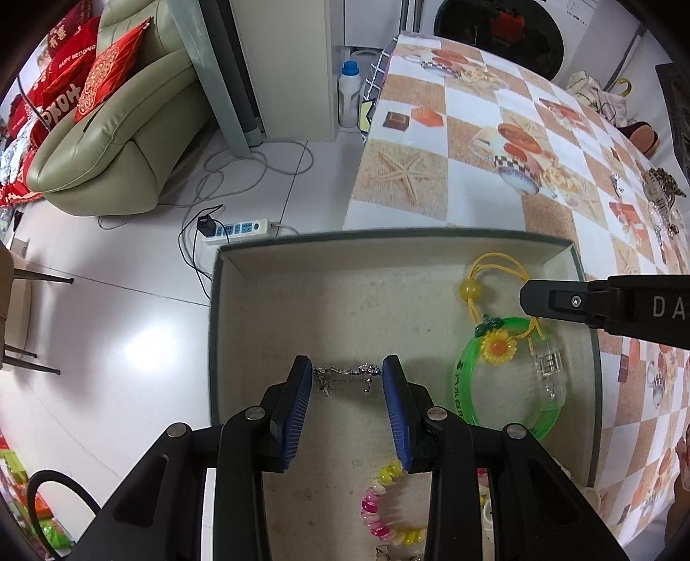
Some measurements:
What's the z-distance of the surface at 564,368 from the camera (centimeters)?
Roughly 13.1 centimeters
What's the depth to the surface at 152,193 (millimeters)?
Roughly 605 millimeters
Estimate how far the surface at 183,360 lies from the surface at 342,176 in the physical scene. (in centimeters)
Roughly 78.8 centimeters
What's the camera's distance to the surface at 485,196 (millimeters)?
Roughly 171 millimeters
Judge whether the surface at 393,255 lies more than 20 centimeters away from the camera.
No
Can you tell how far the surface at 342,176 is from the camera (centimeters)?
Roughly 85.0 centimeters
